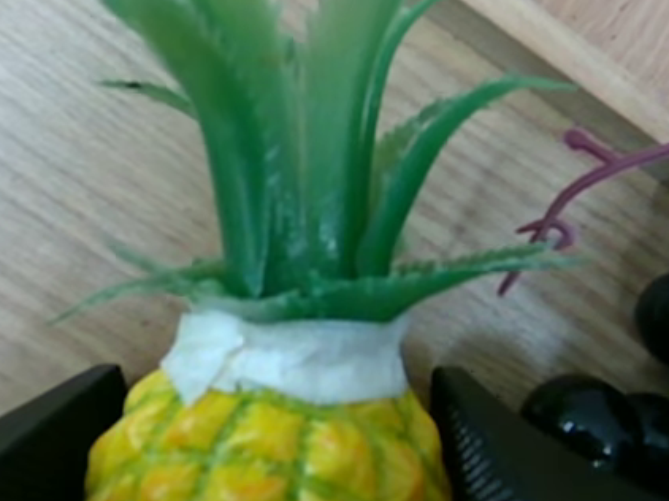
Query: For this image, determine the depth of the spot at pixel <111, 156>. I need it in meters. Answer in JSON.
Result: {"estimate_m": 0.125}
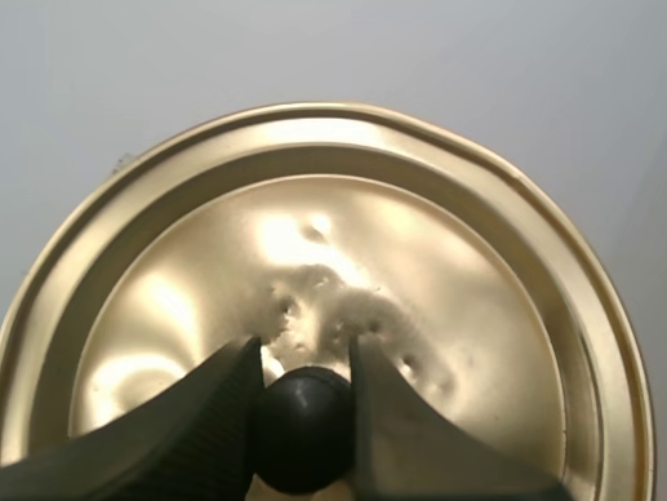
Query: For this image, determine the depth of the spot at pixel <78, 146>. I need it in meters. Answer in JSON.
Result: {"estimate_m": 0.385}
